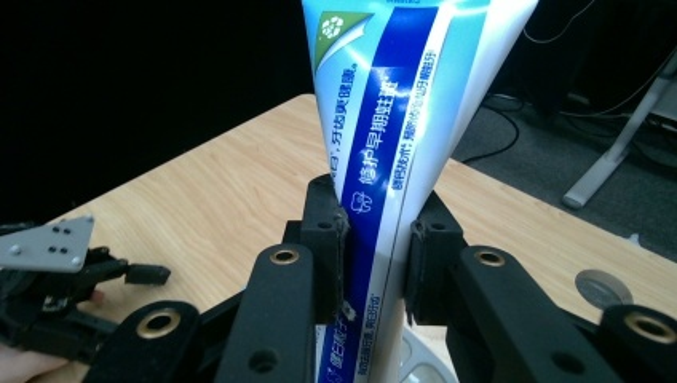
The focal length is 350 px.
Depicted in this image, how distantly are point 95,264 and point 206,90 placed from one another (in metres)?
0.85

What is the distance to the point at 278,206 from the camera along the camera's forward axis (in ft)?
1.48

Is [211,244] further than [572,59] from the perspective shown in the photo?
No

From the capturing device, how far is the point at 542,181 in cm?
141.8

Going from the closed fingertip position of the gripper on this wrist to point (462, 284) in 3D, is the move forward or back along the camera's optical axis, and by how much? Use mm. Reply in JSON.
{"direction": "back", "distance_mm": 41}

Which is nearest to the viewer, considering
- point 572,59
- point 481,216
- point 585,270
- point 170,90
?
point 585,270

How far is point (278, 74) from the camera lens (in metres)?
1.30

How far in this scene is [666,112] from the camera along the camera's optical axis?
1283mm

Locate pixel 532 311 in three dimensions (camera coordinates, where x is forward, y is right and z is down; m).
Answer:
(0.058, 0.033, 0.020)

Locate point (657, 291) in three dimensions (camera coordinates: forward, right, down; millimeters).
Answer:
(348, 323, 100)

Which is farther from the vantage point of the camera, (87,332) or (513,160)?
(513,160)

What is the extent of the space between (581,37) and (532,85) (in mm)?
320

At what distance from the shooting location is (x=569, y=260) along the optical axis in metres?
0.38

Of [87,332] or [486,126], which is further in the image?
[486,126]

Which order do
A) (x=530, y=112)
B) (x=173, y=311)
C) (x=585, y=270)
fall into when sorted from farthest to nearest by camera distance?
(x=530, y=112) > (x=585, y=270) > (x=173, y=311)

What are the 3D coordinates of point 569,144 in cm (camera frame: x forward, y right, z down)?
(158.1, 106.7, -22.2)

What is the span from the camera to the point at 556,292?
351 millimetres

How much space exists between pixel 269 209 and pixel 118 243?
0.18 metres

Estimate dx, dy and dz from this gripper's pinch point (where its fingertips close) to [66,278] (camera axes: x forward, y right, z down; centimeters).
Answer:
(17.1, -23.2, 6.3)

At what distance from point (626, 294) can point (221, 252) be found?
431 millimetres

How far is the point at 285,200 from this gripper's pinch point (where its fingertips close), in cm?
35.4

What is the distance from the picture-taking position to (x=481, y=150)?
1578 mm

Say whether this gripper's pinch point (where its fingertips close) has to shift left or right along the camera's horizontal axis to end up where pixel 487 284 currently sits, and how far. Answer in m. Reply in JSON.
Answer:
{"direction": "right", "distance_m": 0.019}

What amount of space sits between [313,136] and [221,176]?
15.9cm

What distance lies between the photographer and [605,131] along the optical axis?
164.1cm

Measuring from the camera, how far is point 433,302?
0.08 metres
